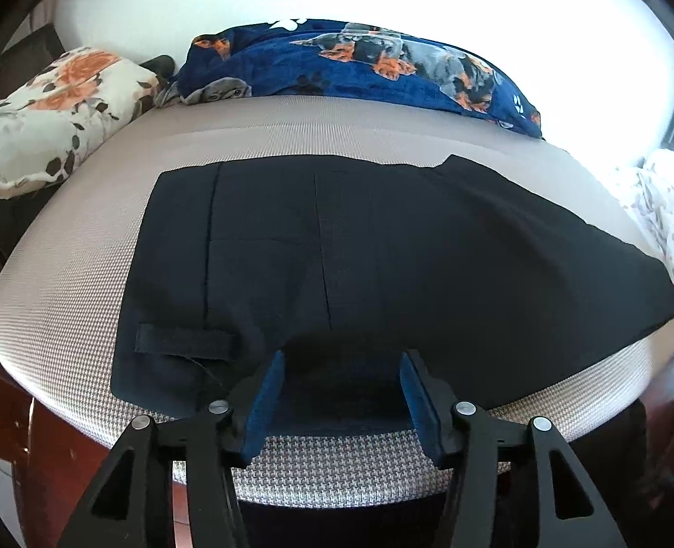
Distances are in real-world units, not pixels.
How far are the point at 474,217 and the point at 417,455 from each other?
17.5cm

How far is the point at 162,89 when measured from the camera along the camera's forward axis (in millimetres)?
411

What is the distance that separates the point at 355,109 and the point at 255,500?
48.5 cm

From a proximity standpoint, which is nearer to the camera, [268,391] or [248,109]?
[268,391]

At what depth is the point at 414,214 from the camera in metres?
0.18

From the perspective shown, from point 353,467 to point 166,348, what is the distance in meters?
0.11

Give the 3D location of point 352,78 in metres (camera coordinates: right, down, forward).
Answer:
(0.027, -0.356, 0.406)

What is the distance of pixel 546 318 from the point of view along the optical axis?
0.497 feet

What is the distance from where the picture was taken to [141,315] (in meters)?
0.12

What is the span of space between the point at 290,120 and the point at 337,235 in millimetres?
265

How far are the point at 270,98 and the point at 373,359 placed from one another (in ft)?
1.58

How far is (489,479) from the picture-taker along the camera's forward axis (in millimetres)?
42

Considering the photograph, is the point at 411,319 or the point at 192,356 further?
the point at 411,319

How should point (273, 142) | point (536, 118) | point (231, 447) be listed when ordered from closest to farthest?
1. point (231, 447)
2. point (273, 142)
3. point (536, 118)

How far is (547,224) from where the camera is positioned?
227mm

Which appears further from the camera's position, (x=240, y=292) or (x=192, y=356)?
(x=240, y=292)

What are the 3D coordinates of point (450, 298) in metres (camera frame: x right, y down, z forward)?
(0.066, 0.014, 0.150)

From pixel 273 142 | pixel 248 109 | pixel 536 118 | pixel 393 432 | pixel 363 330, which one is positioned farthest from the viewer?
pixel 536 118

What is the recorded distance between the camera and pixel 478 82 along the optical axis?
15.97 inches

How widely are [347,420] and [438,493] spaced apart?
0.196 feet

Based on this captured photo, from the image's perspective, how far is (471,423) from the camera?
0.06 m

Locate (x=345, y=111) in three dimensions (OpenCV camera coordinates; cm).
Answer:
(1.2, -25.5, 37.6)

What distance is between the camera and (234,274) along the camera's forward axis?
0.14m
